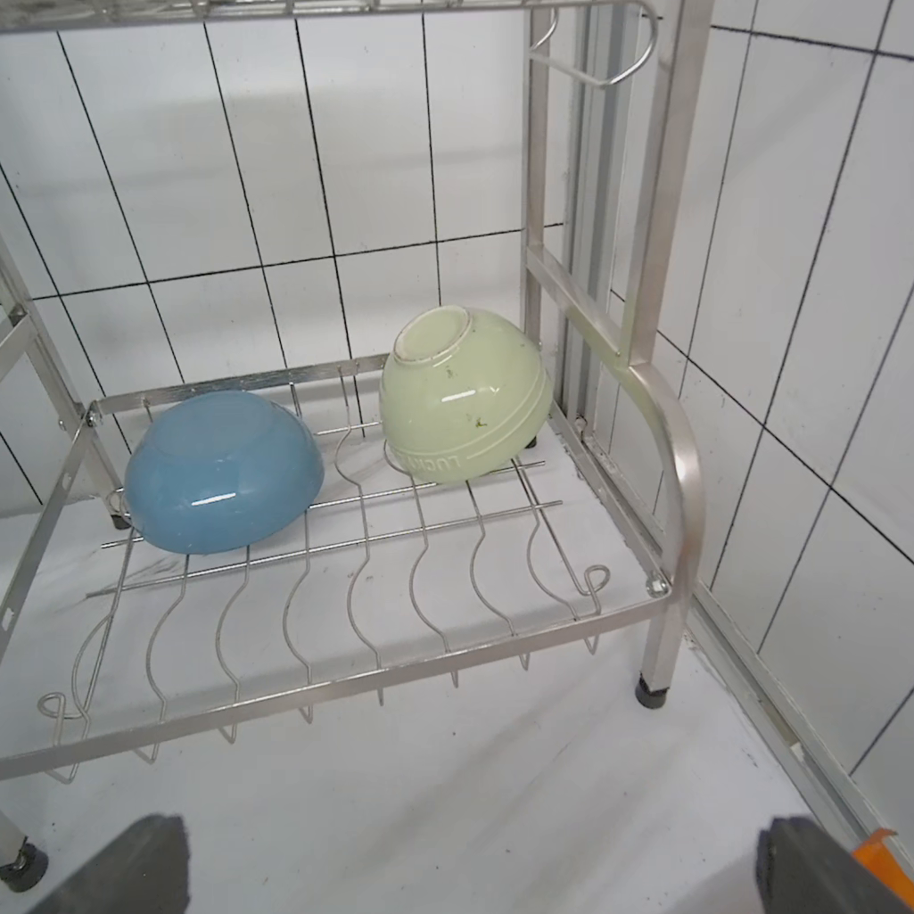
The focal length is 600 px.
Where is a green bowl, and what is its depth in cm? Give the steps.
Pixel: (466, 391)
Endpoints: (431, 310), (491, 471)
Span in pixels = √((491 - 431)² + (471 - 310)²) = 172 px
Real span ≈ 10.0 cm
Distance = focal length · real span / span in pixels = 600 · 10.0 / 172 = 34.9 cm
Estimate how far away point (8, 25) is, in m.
0.17
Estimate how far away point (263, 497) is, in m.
0.34
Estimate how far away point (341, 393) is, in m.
0.50
